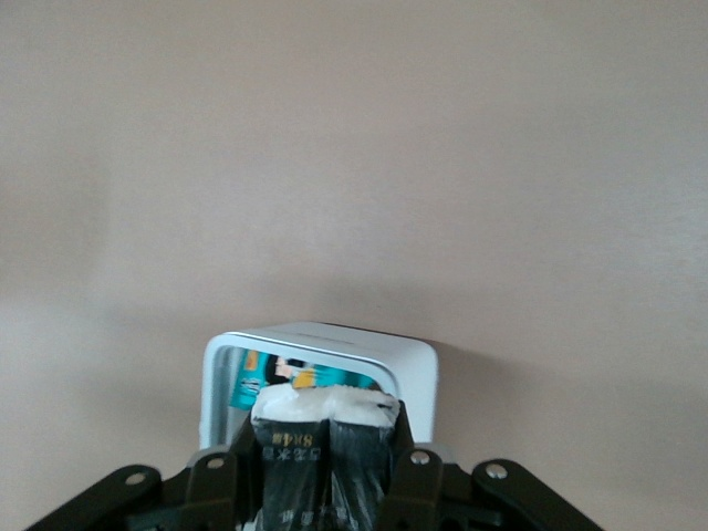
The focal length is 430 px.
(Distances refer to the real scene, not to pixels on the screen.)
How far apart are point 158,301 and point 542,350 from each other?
411 mm

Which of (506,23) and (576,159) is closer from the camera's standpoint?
(576,159)

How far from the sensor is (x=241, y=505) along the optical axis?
0.380ft

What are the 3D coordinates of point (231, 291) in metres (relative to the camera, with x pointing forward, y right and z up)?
(0.454, -0.132, -0.026)

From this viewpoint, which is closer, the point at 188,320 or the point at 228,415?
the point at 228,415

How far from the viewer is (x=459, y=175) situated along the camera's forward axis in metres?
0.35

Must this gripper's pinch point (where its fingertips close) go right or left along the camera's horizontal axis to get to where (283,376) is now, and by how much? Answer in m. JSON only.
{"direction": "left", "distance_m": 0.042}

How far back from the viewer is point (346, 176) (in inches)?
15.65

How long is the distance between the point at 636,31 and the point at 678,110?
0.214 feet

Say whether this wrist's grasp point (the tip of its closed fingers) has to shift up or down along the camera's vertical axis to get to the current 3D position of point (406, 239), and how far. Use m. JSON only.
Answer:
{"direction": "up", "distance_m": 0.084}

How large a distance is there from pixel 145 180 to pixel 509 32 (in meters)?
0.42

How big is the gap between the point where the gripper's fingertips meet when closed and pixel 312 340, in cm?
14.2

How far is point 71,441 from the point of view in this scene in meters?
0.56

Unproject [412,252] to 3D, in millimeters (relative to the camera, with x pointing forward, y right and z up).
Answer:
(373, 48, 13)

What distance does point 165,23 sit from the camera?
1.618ft

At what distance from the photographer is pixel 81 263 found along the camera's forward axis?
1.826 ft

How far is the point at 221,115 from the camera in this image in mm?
459

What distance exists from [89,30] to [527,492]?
27.33 inches

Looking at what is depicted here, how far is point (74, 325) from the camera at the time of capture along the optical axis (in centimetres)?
56.2

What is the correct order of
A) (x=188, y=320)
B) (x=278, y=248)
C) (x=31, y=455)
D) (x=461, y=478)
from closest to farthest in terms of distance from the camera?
(x=461, y=478), (x=278, y=248), (x=188, y=320), (x=31, y=455)

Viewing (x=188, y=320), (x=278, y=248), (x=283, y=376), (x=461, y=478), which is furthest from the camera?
(x=188, y=320)

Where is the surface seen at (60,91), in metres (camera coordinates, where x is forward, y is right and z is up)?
(0.574, -0.402, 0.239)

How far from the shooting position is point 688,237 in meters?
0.29

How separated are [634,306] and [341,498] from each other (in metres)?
0.27

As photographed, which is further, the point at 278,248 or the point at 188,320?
the point at 188,320

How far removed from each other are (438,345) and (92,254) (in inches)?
17.98

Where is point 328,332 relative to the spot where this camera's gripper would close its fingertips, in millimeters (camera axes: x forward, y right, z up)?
(185, -13, 7)
